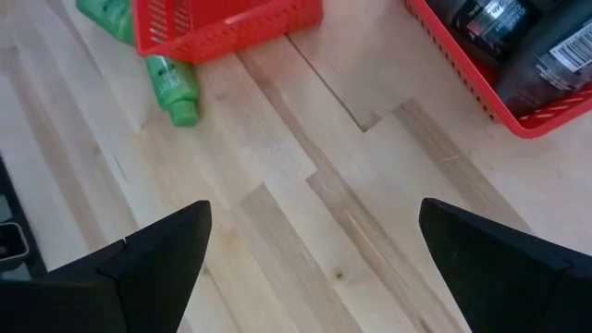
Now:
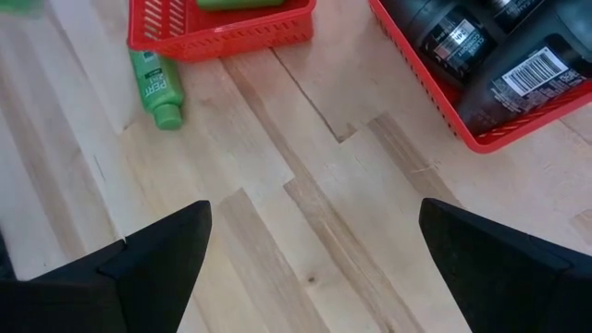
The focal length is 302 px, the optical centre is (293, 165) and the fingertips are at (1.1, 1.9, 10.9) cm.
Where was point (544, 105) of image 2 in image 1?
out of view
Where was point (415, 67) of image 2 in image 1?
[445, 45]
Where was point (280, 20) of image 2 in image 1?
[290, 2]
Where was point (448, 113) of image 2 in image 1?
[485, 94]
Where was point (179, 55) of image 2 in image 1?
[188, 56]
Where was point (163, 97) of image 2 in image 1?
[177, 94]
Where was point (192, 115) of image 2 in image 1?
[208, 110]
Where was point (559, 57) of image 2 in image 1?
out of view
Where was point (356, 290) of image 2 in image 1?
[386, 286]
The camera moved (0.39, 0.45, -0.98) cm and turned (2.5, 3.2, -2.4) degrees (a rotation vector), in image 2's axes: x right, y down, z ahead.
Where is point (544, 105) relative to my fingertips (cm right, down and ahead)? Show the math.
Same point in image 1: out of view, so can't triangulate
Depth ≈ 16.2 cm
Right of the camera ≈ 13.6 cm
Down from the camera ≈ -3.3 cm
Offset = (right, down, depth) − fingertips = (13.6, -3.3, 16.2) − (1.1, 1.9, 10.9) = (12.5, -5.2, 5.3) cm
Is that point where the fingertips would close? no
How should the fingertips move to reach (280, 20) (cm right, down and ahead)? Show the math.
Same point in image 1: (290, 2)
Lens distortion: small
With the camera's turn undone = (290, 2) rotated by (-2.5, -3.2, 2.4) degrees = (280, 18)
Parallax in y = 18 − 20 = -2 px, too small to triangulate
Depth ≈ 21.0 cm
Right of the camera = (x − centre x) × depth ÷ focal length = (280 − 293) × 21.0 ÷ 302 = -0.9 cm
Down from the camera = (y − centre y) × depth ÷ focal length = (20 − 165) × 21.0 ÷ 302 = -10.1 cm
Offset = (right, down, depth) − fingertips = (-0.9, -10.1, 21.0) − (1.1, 1.9, 10.9) = (-2.0, -12.0, 10.1) cm
Is that point where the fingertips would close? no
